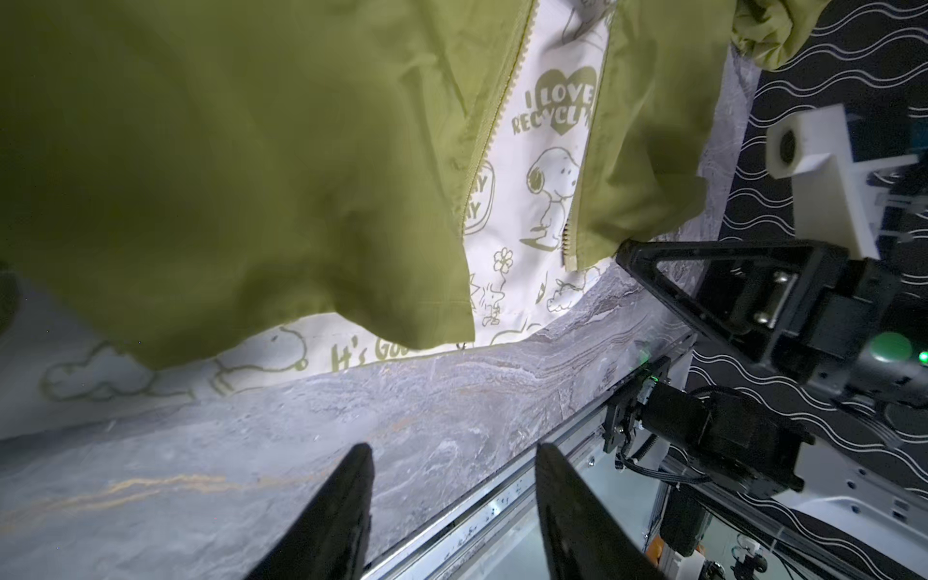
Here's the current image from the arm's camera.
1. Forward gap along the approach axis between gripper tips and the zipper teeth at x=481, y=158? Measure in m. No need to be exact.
Along where the gripper points, the separation between its tips and the zipper teeth at x=481, y=158 is 0.11 m.
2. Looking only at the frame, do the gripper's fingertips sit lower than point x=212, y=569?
No.
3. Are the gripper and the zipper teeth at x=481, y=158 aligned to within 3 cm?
No.
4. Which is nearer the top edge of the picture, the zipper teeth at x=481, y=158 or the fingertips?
The zipper teeth at x=481, y=158 is nearer the top of the picture than the fingertips.
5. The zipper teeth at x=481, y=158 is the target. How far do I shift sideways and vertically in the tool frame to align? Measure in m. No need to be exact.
To line the gripper up with the zipper teeth at x=481, y=158 in its own frame, it should move 0.01 m right and 0.06 m up.
